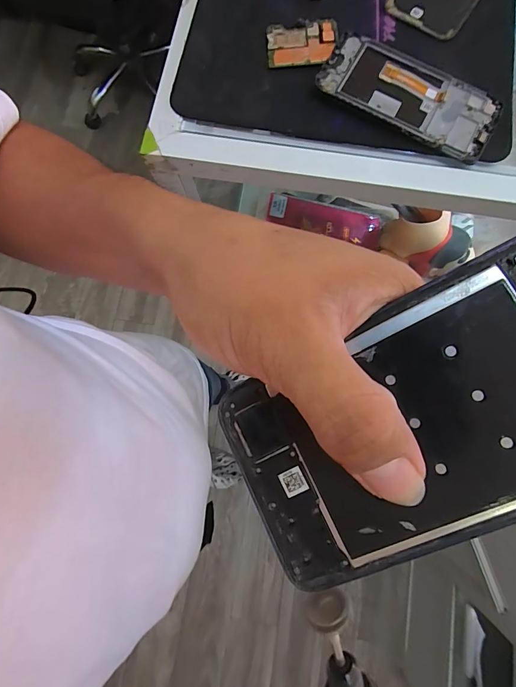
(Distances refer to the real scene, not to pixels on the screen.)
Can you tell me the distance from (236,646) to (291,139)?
1.392 m

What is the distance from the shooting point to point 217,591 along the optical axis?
1198mm

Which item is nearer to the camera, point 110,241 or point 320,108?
point 110,241

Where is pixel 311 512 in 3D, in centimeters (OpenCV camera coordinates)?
(1.9, 5.7, 12.5)

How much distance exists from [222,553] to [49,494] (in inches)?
47.43

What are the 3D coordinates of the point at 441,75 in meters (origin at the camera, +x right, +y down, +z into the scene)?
(0.163, -0.238, 0.293)

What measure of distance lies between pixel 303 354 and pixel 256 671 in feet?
4.616

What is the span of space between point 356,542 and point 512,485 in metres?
0.050

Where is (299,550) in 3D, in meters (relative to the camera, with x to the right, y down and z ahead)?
(0.015, 0.070, 0.125)

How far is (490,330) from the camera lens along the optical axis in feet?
0.349

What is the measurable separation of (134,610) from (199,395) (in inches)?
11.21

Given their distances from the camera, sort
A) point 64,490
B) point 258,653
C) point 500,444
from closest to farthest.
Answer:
point 500,444
point 64,490
point 258,653

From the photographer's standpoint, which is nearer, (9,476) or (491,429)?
(491,429)

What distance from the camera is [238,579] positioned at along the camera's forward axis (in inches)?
47.09

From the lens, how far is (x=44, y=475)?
166mm

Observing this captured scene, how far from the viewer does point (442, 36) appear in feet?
1.004

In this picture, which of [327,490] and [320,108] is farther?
[320,108]

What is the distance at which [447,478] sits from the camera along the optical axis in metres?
0.111

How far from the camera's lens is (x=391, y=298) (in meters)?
0.116

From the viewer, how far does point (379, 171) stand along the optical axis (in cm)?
29.1

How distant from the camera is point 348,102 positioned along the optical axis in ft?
0.935

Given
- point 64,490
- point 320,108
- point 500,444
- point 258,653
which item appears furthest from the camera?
point 258,653

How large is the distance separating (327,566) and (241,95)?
1.153 ft
